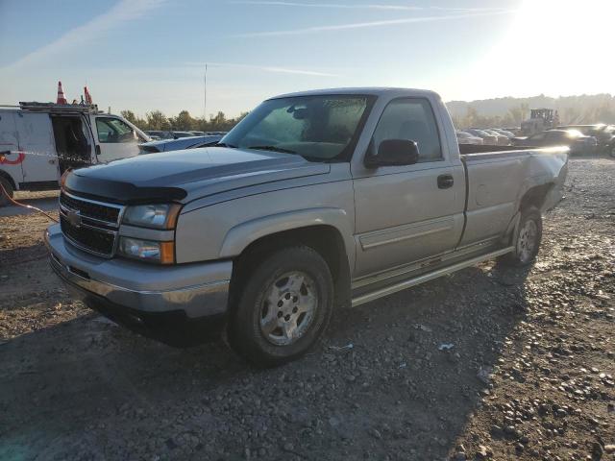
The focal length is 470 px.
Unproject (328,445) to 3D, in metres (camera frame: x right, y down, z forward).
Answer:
(0.11, 1.13, 2.48)

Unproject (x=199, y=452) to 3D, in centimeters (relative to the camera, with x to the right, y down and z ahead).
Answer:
(-55, 113, 240)

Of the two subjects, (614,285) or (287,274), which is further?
(614,285)

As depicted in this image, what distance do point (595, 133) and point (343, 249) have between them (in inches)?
1100

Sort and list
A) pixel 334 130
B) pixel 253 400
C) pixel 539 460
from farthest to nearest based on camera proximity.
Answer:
pixel 334 130
pixel 253 400
pixel 539 460

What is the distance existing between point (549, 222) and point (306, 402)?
6902 mm

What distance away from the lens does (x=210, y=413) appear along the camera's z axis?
108 inches

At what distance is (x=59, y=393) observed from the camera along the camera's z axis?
291 centimetres

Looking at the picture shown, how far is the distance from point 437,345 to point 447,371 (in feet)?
1.31

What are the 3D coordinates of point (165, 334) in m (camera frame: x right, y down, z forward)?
(-0.81, 0.59, 2.68)

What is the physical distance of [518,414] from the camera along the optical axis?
9.06 ft

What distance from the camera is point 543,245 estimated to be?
6.59 meters

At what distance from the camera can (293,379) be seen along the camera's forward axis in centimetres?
311

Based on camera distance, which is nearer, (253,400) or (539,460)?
(539,460)

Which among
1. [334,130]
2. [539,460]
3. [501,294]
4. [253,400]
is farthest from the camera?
[501,294]

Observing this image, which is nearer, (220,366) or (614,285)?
(220,366)

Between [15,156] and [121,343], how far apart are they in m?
8.72

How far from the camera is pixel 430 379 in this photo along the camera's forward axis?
3.14m

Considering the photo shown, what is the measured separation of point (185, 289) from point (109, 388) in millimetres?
975

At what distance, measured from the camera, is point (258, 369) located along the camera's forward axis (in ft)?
10.4

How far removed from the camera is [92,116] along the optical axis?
11086 millimetres

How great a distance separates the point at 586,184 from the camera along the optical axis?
1318 cm

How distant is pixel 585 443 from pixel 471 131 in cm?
3849
